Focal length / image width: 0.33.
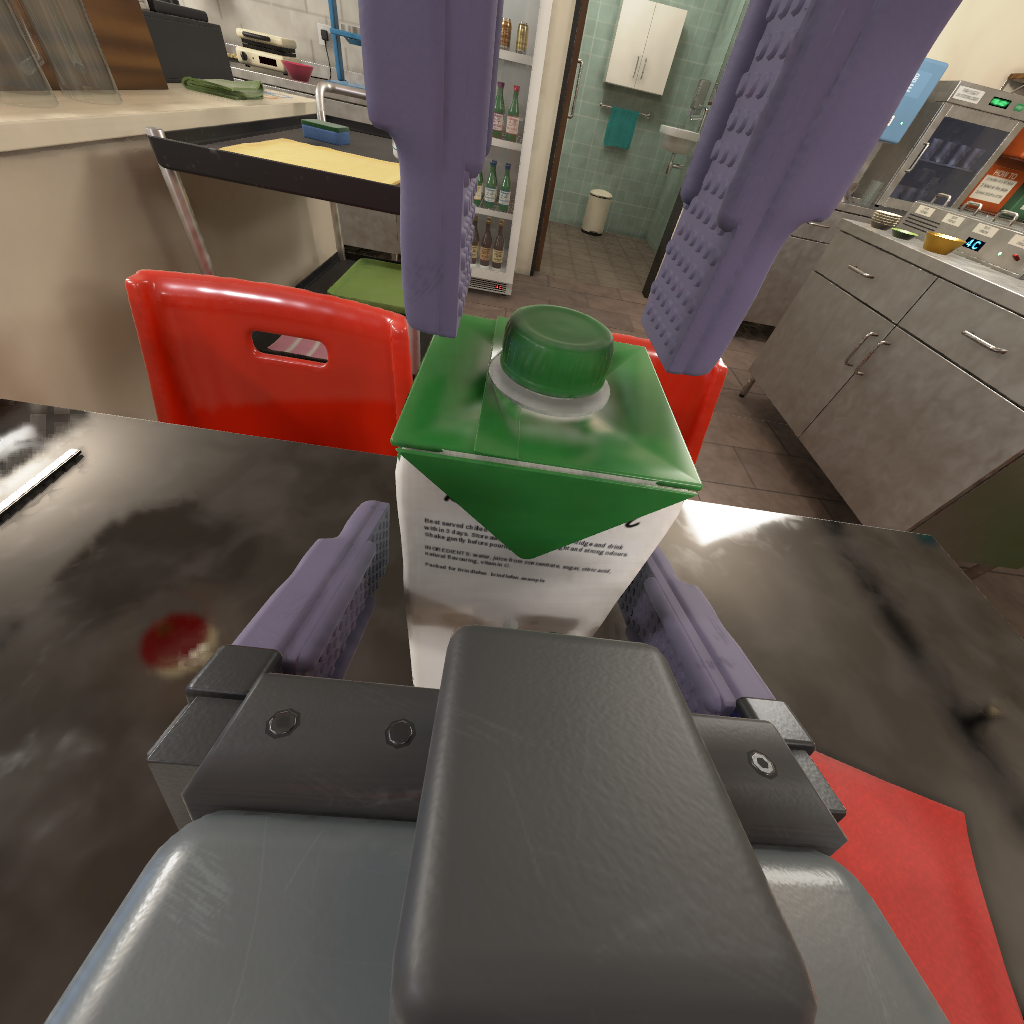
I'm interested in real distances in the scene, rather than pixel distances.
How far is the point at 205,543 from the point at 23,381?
24.37 inches

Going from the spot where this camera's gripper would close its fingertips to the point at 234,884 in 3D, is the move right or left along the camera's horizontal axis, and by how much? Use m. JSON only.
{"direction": "left", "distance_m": 0.029}

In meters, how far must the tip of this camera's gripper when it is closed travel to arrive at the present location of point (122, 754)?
0.244

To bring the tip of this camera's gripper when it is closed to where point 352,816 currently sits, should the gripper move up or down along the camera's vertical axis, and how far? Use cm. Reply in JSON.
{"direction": "down", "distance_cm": 2.6}

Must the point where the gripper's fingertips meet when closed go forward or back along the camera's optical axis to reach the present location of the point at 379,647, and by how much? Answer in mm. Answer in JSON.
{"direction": "forward", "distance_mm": 110}

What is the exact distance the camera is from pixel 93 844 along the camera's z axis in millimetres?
186

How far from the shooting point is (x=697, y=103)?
11.790 feet

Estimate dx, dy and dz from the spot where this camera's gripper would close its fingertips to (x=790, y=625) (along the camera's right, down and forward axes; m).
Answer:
(0.241, 0.083, 0.176)

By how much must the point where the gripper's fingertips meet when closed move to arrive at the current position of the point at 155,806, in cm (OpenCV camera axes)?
(-18.0, 13.5, 4.0)

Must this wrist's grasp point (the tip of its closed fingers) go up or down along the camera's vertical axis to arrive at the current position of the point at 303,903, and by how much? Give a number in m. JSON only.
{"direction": "down", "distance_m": 0.028}

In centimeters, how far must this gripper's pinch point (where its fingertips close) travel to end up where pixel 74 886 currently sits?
25.2

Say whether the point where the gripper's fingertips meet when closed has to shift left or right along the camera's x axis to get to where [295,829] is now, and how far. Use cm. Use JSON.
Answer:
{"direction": "left", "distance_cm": 2.6}

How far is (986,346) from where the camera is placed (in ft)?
3.607

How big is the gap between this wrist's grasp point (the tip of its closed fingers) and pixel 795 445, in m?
2.393

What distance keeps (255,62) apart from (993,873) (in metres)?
3.626

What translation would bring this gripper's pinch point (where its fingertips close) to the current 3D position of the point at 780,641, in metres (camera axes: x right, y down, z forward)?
(0.224, 0.092, 0.164)

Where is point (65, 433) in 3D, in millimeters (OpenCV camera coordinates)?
(-403, -71, 350)

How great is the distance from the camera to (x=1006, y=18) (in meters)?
2.123

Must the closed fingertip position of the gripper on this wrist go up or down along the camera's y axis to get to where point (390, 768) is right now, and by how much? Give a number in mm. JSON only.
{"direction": "down", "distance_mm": 22}

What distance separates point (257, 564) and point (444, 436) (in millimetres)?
285
